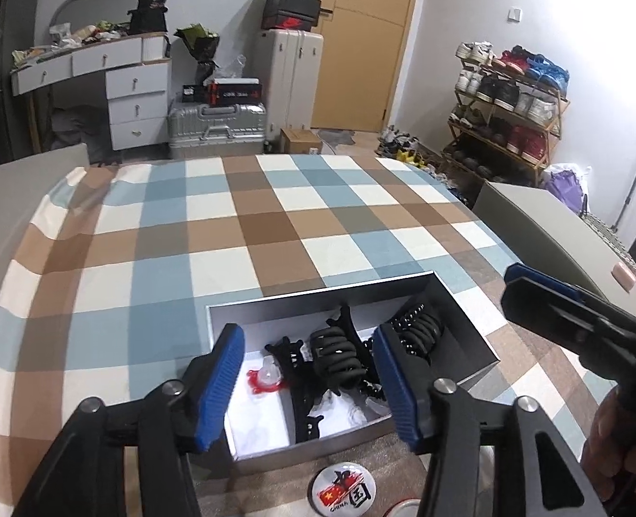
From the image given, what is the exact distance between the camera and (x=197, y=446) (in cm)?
5.9

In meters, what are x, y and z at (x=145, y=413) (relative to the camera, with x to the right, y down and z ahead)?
(-0.045, 0.041, 0.060)

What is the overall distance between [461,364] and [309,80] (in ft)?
5.34

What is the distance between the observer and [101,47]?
846 millimetres

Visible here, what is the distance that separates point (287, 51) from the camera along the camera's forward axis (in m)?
1.26

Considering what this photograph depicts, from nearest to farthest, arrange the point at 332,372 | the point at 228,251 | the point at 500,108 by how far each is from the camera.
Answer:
the point at 332,372, the point at 228,251, the point at 500,108

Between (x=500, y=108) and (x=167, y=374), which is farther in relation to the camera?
(x=500, y=108)

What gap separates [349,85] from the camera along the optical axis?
2024 mm

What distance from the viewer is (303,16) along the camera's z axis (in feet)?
4.06

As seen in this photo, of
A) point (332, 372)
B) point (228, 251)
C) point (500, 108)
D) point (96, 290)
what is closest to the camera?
point (332, 372)

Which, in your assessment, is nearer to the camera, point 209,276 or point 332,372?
point 332,372

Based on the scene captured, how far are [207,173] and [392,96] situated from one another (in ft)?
7.56

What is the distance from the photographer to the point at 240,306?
180 mm

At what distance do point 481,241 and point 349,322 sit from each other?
1.048 feet

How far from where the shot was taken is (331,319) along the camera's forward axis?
0.22 m

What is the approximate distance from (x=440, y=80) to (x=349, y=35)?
75.8 cm

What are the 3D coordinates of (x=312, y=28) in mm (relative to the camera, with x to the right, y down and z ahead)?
(-24, -1616, 1613)

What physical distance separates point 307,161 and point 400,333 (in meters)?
0.40

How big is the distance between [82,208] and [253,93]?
3.745 ft

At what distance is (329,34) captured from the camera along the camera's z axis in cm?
167.7

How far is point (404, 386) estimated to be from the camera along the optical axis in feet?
0.26

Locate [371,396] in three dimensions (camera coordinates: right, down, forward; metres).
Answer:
(0.040, 0.100, 0.195)

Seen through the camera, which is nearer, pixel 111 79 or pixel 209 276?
pixel 209 276
